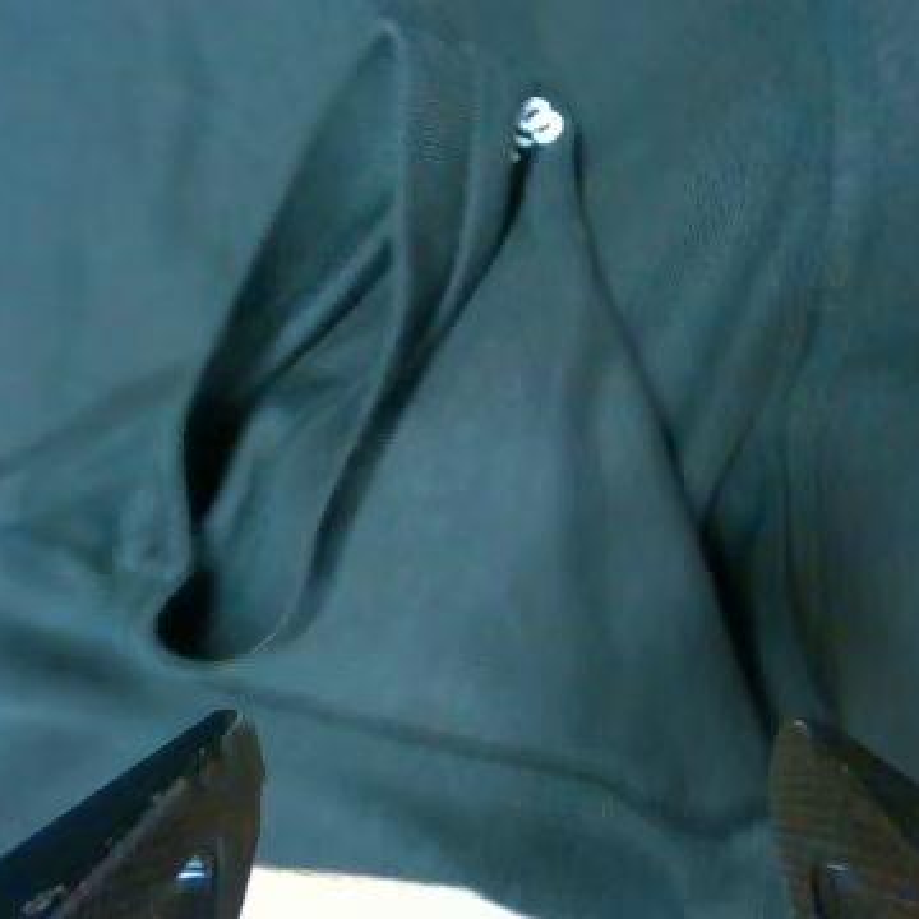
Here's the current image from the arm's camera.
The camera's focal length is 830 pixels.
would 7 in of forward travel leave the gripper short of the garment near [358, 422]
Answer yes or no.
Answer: no
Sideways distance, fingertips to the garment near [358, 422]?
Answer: Best guess: 1.3 in left.
